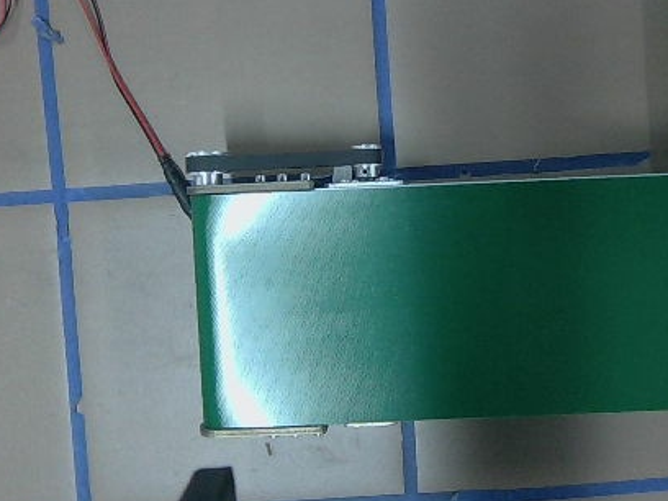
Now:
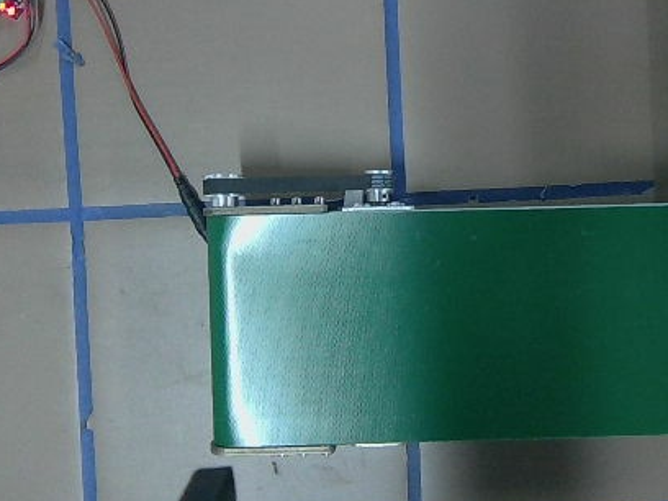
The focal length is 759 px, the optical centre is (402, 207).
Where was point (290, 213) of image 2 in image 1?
[276, 190]
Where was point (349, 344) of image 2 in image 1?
[339, 323]
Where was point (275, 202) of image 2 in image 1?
[261, 179]
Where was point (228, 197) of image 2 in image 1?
[212, 175]
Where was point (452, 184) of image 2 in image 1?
[443, 158]
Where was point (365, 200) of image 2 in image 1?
[354, 176]
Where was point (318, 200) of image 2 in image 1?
[304, 177]
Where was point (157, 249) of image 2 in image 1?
[144, 230]
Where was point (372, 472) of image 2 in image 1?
[367, 451]
